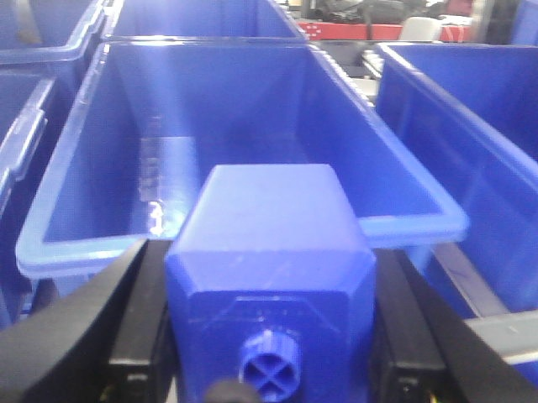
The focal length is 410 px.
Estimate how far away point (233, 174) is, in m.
0.131
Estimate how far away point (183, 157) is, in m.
0.695
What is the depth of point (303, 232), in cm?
9.3
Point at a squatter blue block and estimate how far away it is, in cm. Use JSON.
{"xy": [269, 236], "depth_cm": 9.2}
